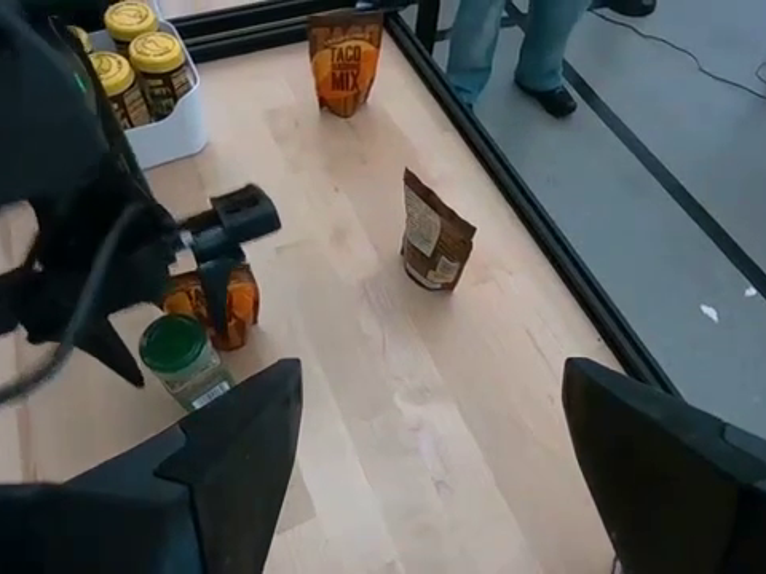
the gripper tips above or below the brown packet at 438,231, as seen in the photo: below
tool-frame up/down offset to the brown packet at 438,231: down by 2.1 inches
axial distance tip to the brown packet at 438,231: 12.8 inches
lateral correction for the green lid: left by 5.9 inches
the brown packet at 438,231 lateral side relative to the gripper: right
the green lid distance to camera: 13.6 inches
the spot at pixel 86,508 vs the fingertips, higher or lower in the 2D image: lower
